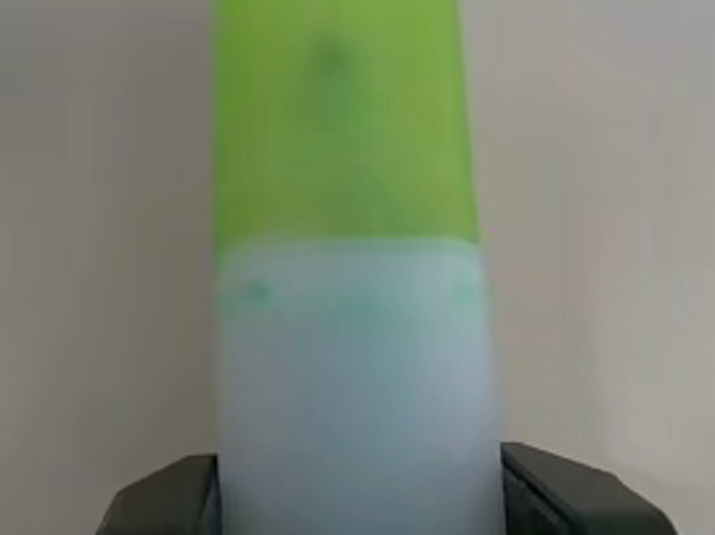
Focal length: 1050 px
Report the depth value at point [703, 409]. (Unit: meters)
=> 0.118m, roughly.
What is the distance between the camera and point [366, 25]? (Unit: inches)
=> That's 3.7in.
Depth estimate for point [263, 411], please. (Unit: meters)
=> That's 0.085m.
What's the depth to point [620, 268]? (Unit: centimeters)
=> The camera is 12.2cm from point [620, 268].
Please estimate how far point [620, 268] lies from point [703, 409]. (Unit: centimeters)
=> I get 1.8cm.
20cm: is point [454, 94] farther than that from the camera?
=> No
